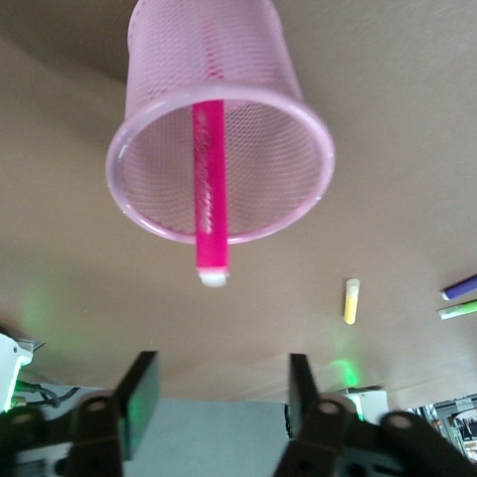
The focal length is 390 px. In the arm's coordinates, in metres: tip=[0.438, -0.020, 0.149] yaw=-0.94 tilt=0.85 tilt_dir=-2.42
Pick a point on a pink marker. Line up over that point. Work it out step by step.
Pink marker: at (210, 163)
Going straight down, the gripper lands at: (203, 143)
Gap right in the picture ≈ 0.003 m
Gap up in the picture ≈ 0.056 m (measured in the arm's xy plane; from this camera angle, the point appears below the landing spot)
Picture right, in the arm's axes = (cos(yaw), sin(yaw)) = (cos(-0.94), sin(-0.94)) = (0.590, -0.808)
Picture up, in the arm's axes = (-sin(yaw), cos(yaw)) = (0.808, 0.590)
Move = gap right · picture right + gap up · picture up = 0.003 · (0.590, -0.808) + 0.056 · (0.808, 0.590) = (0.047, 0.031) m
Target = tip + move = (0.438, -0.020) + (0.047, 0.031) = (0.485, 0.011) m
Distance to move = √(0.047² + 0.031²) = 0.056 m
Already lined up (within 0.02 m)? 0.056 ≥ 0.02, so no
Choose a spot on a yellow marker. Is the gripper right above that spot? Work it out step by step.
Yellow marker: at (354, 283)
Going straight down, the gripper lands at: (203, 143)
Gap right in the picture ≈ 0.160 m
Gap up in the picture ≈ -0.243 m
Picture right, in the arm's axes = (cos(yaw), sin(yaw)) = (cos(-0.94), sin(-0.94)) = (0.590, -0.808)
Picture up, in the arm's axes = (-sin(yaw), cos(yaw)) = (0.808, 0.590)
Move = gap right · picture right + gap up · picture up = 0.160 · (0.590, -0.808) + (-0.243) · (0.808, 0.590) = (-0.102, -0.273) m
Target = tip + move = (0.438, -0.020) + (-0.102, -0.273) = (0.336, -0.293) m
Distance to move = √((-0.102)² + (-0.273)²) = 0.291 m
Lined up (within 0.02 m)? 0.291 ≥ 0.02, so no
